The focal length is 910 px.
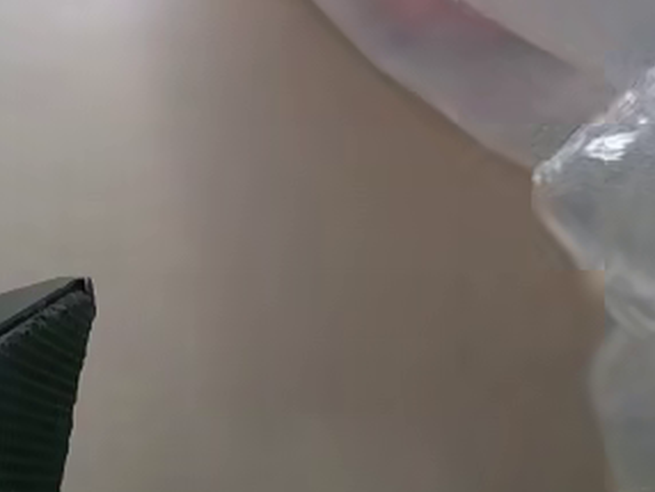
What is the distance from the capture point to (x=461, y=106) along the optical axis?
0.212m

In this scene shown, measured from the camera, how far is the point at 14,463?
0.075m

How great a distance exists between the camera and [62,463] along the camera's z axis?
88mm

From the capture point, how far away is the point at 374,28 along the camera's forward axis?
0.233 m

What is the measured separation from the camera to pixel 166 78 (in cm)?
20.8
